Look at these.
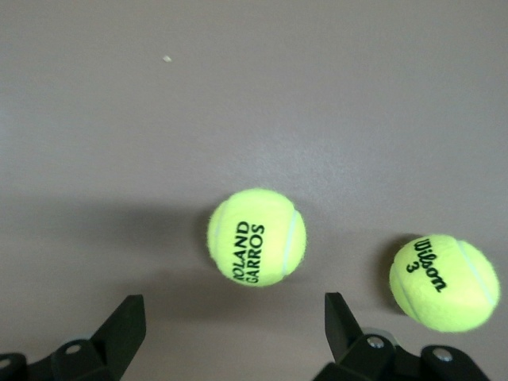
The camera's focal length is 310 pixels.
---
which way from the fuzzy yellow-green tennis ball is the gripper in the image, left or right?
left
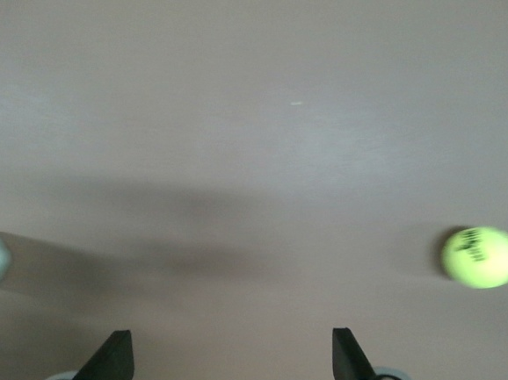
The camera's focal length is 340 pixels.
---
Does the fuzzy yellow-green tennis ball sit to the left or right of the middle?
right
